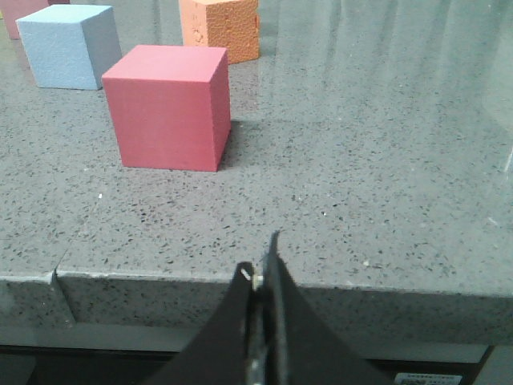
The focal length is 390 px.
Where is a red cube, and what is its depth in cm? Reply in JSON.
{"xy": [168, 107], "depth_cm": 22.8}
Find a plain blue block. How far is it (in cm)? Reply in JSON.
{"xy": [66, 44], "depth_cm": 34.2}
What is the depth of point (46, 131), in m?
0.297
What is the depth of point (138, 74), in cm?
22.5
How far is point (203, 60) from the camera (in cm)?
24.5
